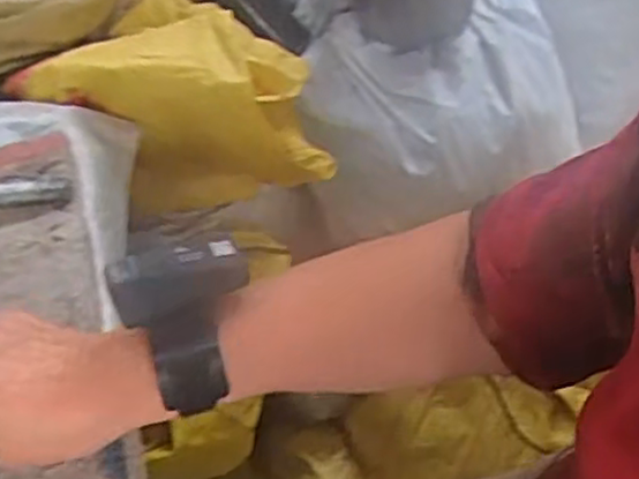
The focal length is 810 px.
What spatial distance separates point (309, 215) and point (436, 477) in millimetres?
302

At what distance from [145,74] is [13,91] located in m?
0.14

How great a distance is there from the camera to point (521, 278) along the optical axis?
364mm

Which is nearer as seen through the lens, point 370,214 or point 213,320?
point 213,320

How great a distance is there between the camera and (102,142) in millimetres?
646

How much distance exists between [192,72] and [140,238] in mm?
220

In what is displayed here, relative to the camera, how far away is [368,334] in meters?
0.44

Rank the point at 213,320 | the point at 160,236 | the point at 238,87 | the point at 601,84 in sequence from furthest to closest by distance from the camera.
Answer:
the point at 601,84, the point at 160,236, the point at 238,87, the point at 213,320

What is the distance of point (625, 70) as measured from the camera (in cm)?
114.0

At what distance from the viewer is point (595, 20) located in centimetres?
109.8

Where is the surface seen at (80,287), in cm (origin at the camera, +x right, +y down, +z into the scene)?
(-15.2, 3.0, 52.5)

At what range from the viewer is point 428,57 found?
2.917 ft

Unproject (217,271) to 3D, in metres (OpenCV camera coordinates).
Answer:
(-0.053, 0.017, 0.429)

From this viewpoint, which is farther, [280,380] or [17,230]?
[17,230]

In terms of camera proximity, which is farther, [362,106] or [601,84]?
[601,84]

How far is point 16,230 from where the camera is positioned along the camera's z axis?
57.1cm

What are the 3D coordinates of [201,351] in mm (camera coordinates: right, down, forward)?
(-61, 58, 429)

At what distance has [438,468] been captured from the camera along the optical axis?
83.5cm

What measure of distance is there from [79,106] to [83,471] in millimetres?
314

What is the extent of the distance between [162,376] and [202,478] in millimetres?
376

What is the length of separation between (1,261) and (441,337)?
30.1 cm

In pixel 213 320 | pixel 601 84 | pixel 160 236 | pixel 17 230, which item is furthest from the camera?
pixel 601 84

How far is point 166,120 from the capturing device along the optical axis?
0.67 m
